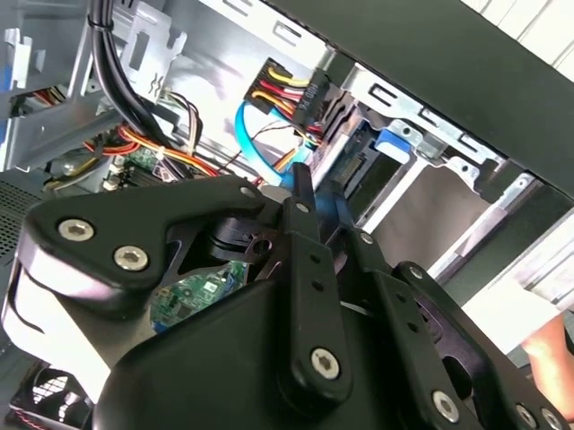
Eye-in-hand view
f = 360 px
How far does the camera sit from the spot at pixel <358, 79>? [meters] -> Roughly 0.148 m
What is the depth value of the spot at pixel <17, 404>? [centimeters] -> Roughly 31.2 cm
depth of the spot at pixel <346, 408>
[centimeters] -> Roughly 6.6 cm
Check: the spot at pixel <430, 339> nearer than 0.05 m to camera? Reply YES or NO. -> NO
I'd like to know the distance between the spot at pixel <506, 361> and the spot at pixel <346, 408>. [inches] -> Roughly 2.1 in
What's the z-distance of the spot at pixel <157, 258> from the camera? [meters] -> Roughly 0.073 m
